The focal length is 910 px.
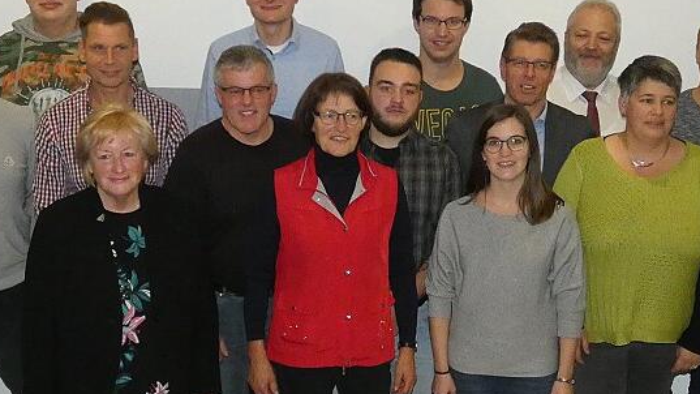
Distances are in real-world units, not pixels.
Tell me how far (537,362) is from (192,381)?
1.08 metres

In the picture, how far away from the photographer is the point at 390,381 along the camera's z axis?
2.94m

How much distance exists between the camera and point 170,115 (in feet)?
10.8

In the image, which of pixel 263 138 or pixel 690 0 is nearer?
pixel 263 138

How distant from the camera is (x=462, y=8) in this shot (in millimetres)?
3620

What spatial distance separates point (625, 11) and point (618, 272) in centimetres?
183

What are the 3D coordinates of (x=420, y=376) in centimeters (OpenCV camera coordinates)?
(25, 63, 325)

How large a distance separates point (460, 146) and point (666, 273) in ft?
2.63

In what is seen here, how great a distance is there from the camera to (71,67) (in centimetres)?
357

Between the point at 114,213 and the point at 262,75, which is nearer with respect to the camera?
the point at 114,213

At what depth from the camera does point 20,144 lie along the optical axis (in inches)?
127

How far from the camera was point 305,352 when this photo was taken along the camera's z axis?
9.21 feet

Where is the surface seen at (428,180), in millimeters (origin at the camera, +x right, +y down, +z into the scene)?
(263, -55, 3101)

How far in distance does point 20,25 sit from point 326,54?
1279 millimetres

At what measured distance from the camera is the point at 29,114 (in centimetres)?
330

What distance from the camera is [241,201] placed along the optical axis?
9.92 feet

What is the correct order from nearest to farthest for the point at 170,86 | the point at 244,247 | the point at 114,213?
the point at 114,213, the point at 244,247, the point at 170,86

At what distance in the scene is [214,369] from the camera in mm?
2750

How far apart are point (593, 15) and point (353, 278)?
182 cm

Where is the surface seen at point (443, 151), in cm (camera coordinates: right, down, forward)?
(32, -15, 313)

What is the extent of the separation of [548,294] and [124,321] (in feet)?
4.33

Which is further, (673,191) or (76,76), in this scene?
(76,76)

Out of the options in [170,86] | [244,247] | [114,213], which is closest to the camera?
[114,213]
